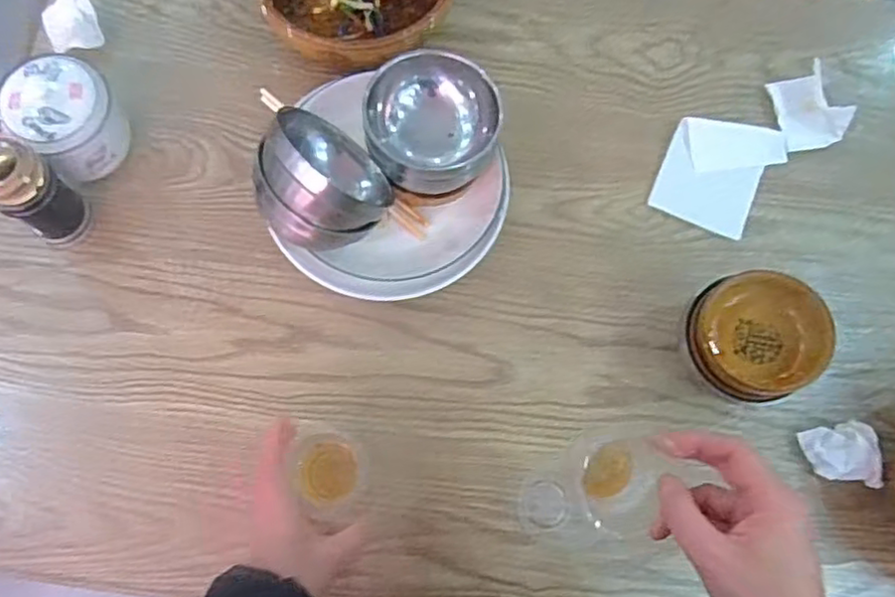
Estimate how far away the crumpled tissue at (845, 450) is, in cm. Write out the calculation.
Edges: (802, 454), (882, 454)
Physical size ≈ 7.1 cm
Size in the image = 882 - 802 = 80 px
Focal length ≈ 650 px
Depth = focal length · physical size / size in the image = 650 · 7.1 / 80 = 57.7 cm
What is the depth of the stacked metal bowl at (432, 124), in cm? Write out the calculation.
Edges: (433, 49), (433, 198)
Physical size ≈ 12.8 cm
Size in the image = 198 - 49 = 149 px
Depth = focal length · physical size / size in the image = 650 · 12.8 / 149 = 55.8 cm
